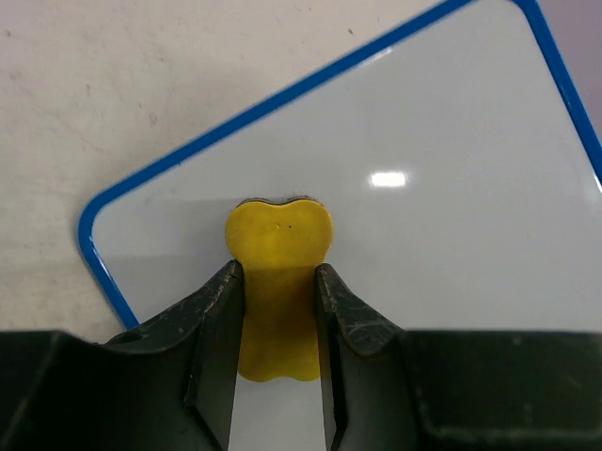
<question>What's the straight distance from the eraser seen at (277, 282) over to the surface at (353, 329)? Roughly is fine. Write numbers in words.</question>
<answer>Six centimetres</answer>
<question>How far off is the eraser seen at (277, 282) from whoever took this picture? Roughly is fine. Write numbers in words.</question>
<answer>Fourteen centimetres</answer>
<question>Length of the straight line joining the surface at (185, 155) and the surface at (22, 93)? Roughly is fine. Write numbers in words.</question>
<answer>Eight centimetres</answer>
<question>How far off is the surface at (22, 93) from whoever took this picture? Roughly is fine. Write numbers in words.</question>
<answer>Sixteen centimetres</answer>
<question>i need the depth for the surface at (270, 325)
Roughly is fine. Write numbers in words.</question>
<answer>Fourteen centimetres</answer>
